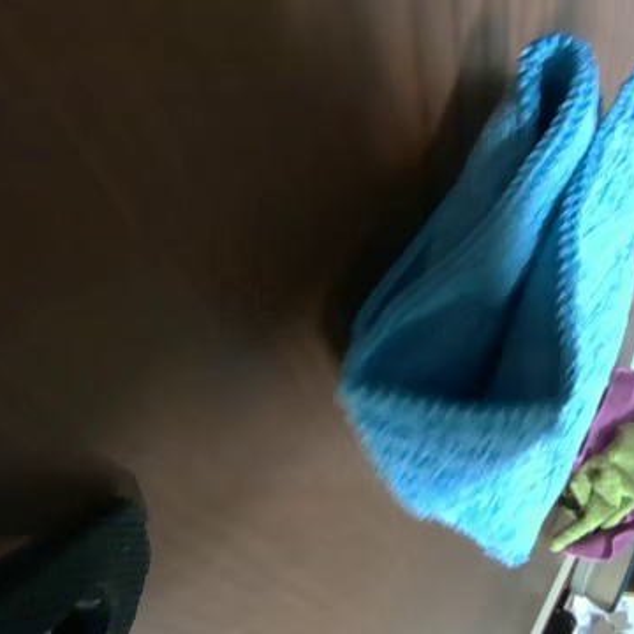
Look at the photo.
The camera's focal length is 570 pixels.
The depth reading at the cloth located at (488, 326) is 12.2 centimetres.
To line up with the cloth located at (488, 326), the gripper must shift right.
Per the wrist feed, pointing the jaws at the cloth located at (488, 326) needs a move up.
